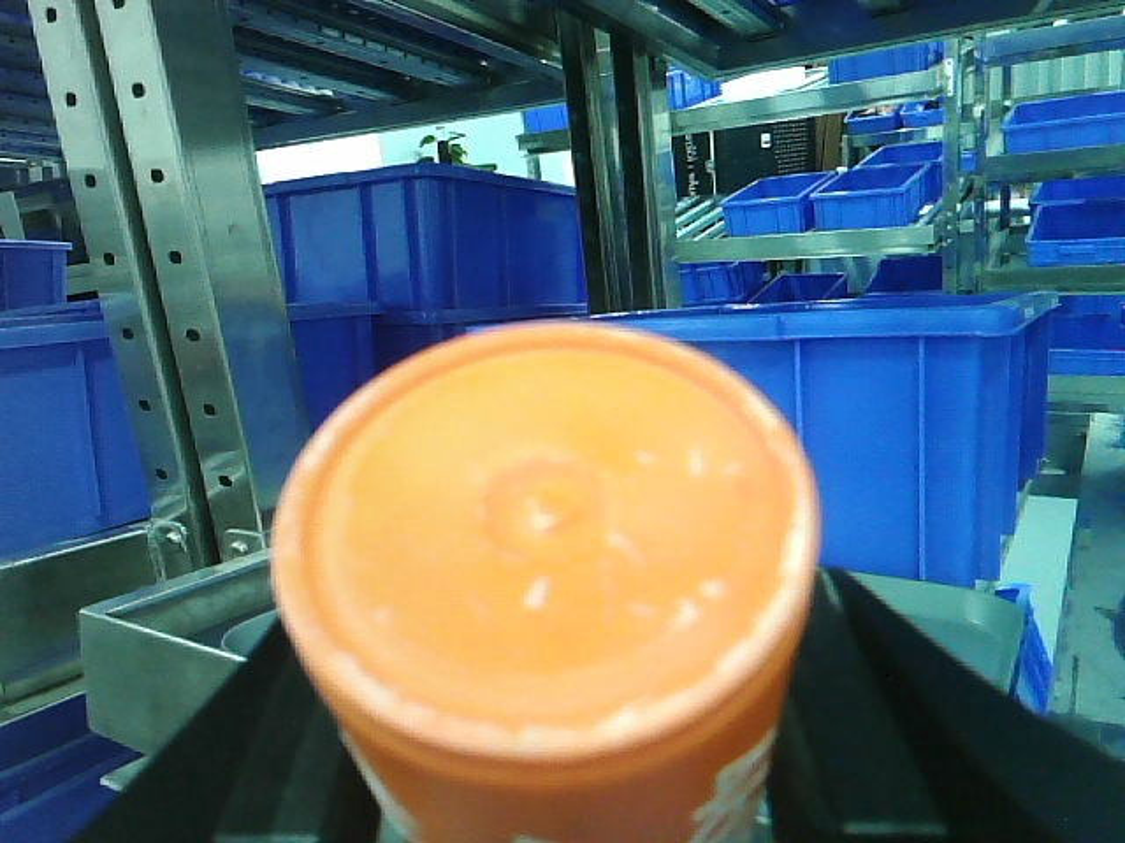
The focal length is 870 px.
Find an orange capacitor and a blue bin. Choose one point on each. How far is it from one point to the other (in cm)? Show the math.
Orange capacitor: pixel (545, 527), depth ≈ 8.1 cm
Blue bin: pixel (878, 424), depth ≈ 49.3 cm
Gap across the image ≈ 18.0 cm
Depth gap = 49.3 - 8.1 = 41.2 cm
Total distance = sqrt(gap across the image^2 + depth gap^2) = sqrt(18.0^2 + 41.2^2) = 45.0 cm
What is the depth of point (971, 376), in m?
0.465
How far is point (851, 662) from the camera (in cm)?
9.1
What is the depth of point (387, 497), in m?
0.083
